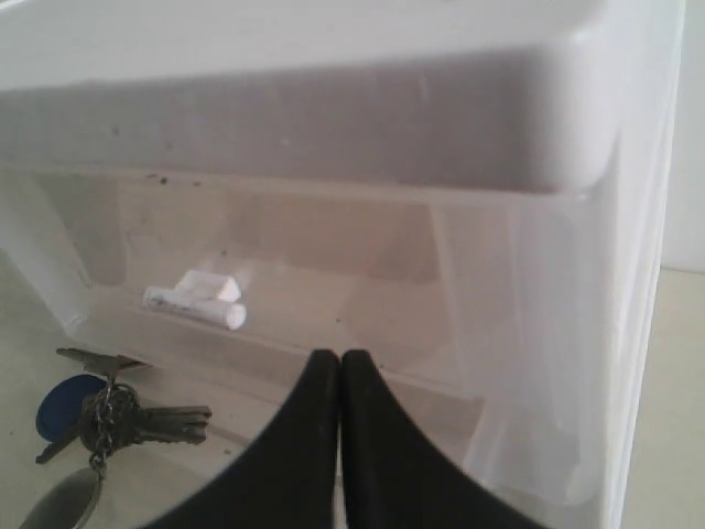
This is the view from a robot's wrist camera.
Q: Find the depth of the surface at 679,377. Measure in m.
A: 0.288 m.
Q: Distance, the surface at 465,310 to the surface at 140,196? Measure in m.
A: 0.080 m.
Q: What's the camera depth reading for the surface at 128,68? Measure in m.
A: 0.099 m.
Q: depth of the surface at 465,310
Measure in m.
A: 0.102 m.
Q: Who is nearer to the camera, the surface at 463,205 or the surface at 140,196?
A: The surface at 463,205.
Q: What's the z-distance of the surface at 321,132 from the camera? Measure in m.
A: 0.074 m.
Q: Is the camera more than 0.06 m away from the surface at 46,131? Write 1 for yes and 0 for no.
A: 1
